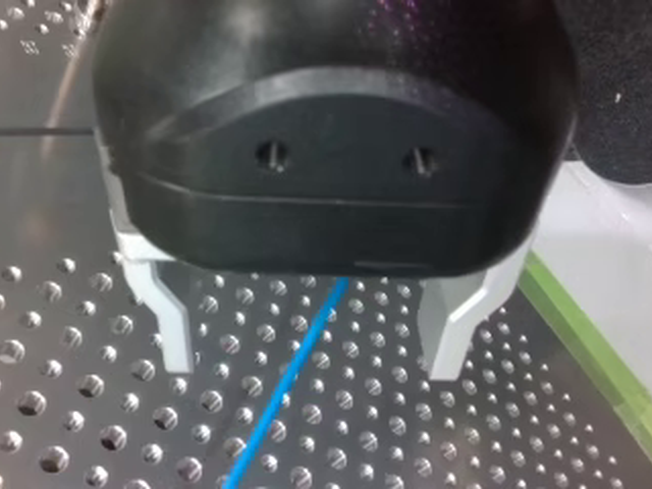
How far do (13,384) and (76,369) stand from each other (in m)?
0.020

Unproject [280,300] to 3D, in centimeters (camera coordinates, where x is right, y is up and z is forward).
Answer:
(-2.0, -2.4, 26.2)

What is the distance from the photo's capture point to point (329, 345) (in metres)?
0.263

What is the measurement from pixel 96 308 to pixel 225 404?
0.058 m

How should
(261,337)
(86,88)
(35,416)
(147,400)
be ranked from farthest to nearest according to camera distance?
1. (86,88)
2. (261,337)
3. (147,400)
4. (35,416)

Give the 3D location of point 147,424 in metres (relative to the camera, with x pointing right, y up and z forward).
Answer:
(-0.060, -0.061, 0.205)

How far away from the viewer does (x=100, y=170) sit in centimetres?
25.5

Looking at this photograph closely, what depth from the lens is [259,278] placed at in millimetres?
264

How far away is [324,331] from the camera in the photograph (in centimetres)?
26.7

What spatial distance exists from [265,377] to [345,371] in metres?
0.040

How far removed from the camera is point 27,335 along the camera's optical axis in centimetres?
20.2

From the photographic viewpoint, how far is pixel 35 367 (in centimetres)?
19.7

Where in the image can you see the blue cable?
(269, 410)

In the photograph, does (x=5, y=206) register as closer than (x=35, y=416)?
No

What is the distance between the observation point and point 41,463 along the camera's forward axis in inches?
7.20

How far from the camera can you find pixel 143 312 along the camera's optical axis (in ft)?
0.746

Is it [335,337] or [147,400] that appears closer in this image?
[147,400]
